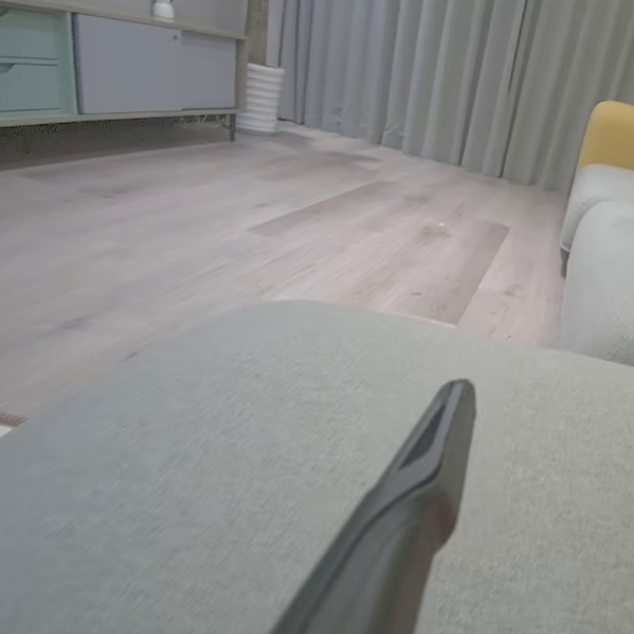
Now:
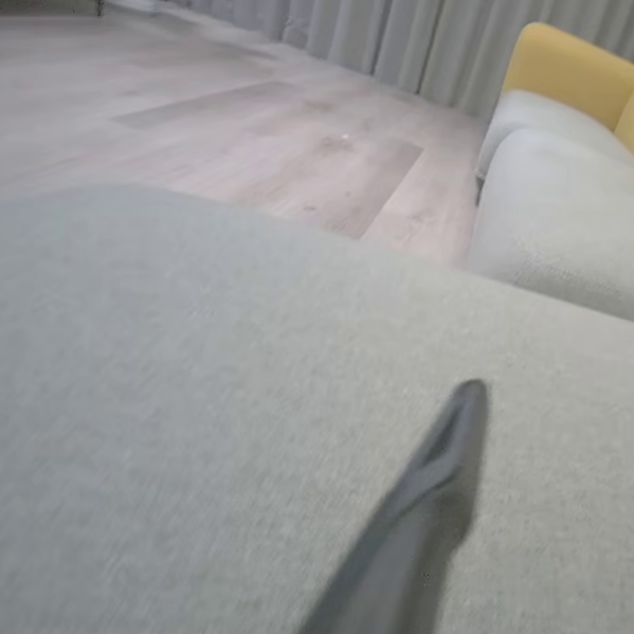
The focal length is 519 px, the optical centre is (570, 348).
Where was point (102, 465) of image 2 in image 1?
[310, 555]
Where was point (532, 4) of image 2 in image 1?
[601, 85]
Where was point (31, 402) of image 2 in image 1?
[249, 501]
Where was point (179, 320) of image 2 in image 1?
[350, 420]
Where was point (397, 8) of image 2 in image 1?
[479, 104]
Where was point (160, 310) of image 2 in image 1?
[334, 413]
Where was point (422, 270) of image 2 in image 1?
[537, 355]
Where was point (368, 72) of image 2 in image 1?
[457, 163]
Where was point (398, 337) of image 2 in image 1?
[527, 423]
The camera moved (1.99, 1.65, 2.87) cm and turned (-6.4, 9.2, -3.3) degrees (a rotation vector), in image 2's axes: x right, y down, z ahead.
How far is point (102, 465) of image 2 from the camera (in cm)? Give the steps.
Same point in image 1: (310, 555)
Lens distortion: too large to triangulate
Estimated depth ≈ 19.3 cm
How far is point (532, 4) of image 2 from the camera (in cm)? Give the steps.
Same point in image 1: (601, 85)
Lens distortion: small
Corrected for the turn = (601, 85) rotated by (6.4, -9.2, 3.3) degrees = (535, 7)
Parallax in x = 535 − 532 = 3 px, too small to triangulate
Estimated depth ≈ 326.4 cm
